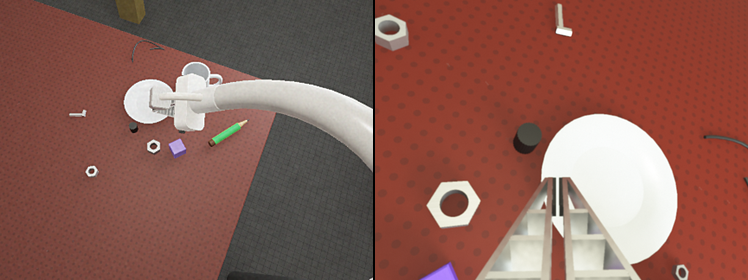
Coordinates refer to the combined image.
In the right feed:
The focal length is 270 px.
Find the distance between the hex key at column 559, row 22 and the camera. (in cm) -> Approximately 31.2 centimeters
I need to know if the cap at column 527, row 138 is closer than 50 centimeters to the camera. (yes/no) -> Yes
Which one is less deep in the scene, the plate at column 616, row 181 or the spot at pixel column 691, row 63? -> The plate at column 616, row 181
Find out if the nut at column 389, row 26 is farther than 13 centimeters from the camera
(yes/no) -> Yes
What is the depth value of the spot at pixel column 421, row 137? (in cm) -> Approximately 22.5 centimeters
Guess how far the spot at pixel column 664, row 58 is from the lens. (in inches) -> Approximately 14.2 inches
